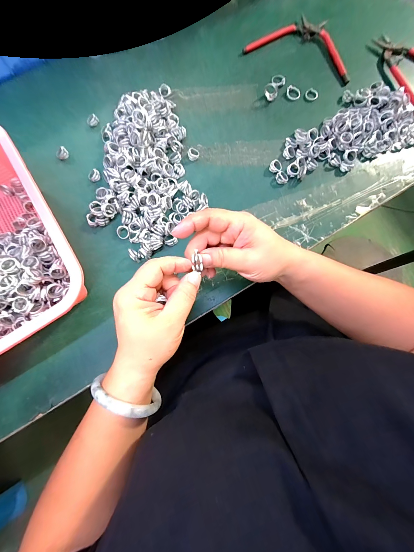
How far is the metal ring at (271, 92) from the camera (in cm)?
36.1
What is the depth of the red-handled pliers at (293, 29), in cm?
38.7
